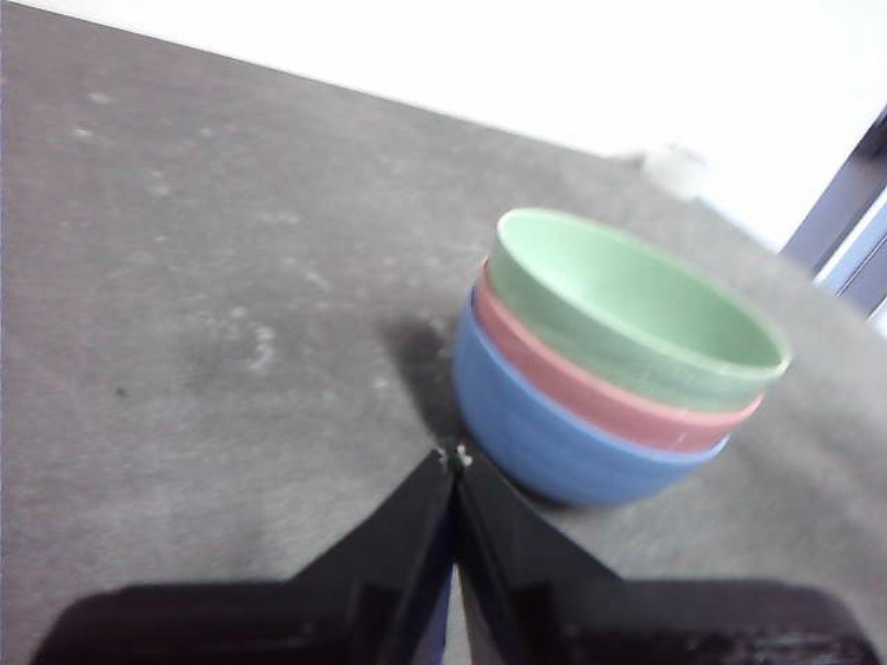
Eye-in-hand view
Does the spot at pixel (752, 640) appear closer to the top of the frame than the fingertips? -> no
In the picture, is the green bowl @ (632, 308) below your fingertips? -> no
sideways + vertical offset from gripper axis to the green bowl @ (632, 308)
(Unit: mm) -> 107 mm right, 47 mm down
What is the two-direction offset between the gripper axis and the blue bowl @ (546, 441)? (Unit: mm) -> 41 mm right, 70 mm down
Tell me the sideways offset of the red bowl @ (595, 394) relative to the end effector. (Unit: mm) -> 56 mm right
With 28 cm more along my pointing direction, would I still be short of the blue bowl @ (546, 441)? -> no
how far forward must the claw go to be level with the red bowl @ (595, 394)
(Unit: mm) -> 111 mm
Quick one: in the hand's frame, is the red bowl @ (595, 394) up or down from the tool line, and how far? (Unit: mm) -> 39 mm down
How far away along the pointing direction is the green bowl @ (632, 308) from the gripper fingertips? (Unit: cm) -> 24.5 cm
